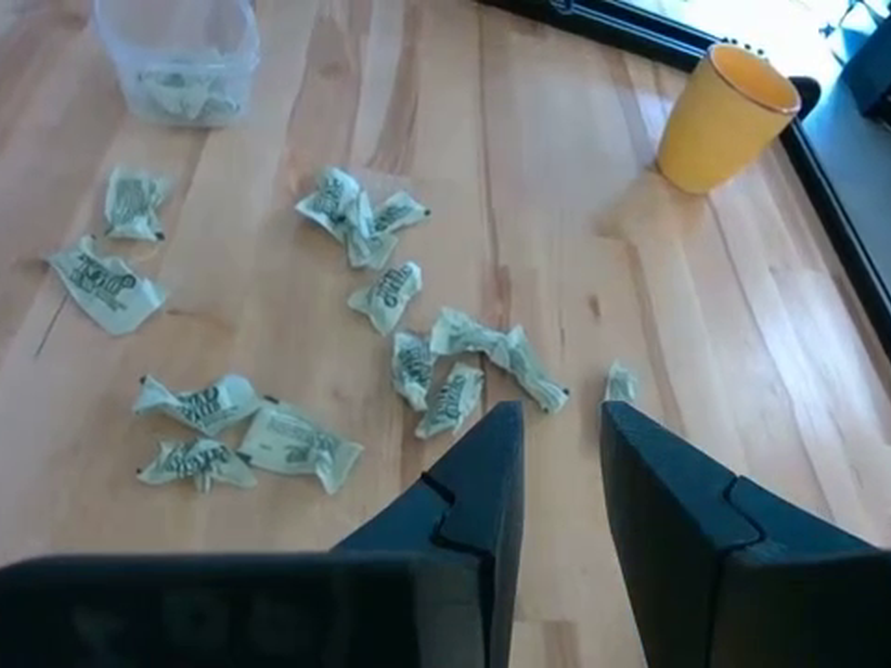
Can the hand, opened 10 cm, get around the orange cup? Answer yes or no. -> yes
